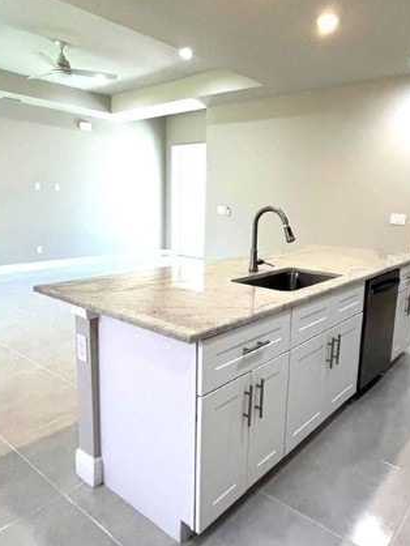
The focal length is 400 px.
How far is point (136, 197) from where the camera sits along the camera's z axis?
27.0 feet

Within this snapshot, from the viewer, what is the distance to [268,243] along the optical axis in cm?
580

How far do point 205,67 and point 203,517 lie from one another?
5195mm

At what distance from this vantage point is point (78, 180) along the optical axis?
7290 millimetres

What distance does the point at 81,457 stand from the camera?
1.94 metres

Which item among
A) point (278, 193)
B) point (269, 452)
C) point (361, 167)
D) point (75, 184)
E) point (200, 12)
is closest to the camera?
point (269, 452)

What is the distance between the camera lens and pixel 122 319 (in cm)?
149

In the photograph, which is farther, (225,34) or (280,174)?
(280,174)

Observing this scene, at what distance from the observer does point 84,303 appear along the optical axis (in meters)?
1.63

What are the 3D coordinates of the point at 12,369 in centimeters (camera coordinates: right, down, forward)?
(-149, 74, 314)

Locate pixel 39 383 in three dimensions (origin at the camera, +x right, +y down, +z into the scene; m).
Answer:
(-1.19, 0.79, 2.92)

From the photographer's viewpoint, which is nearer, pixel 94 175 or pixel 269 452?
pixel 269 452

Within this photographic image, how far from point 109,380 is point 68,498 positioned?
1.94 ft

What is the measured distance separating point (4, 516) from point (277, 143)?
4951mm

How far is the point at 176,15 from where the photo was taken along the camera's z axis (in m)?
3.01

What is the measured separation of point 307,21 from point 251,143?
2665 mm

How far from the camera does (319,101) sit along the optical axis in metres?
4.89

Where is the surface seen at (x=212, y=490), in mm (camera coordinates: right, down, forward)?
(32, 832, 1536)

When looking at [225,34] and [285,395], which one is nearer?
[285,395]

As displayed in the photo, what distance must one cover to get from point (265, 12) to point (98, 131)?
17.1 feet

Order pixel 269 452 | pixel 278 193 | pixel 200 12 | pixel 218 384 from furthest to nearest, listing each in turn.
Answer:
pixel 278 193 > pixel 200 12 > pixel 269 452 > pixel 218 384

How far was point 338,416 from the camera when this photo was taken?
8.19ft

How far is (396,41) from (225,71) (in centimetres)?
241
